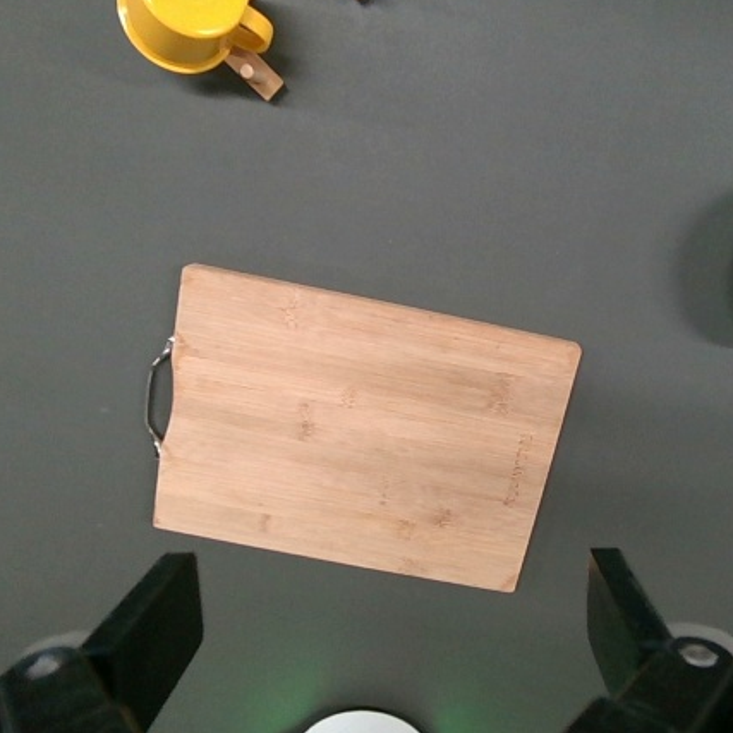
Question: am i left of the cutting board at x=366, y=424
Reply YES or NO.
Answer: NO

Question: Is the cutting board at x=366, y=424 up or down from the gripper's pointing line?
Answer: down

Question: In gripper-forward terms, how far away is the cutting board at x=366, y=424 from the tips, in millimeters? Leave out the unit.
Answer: 401

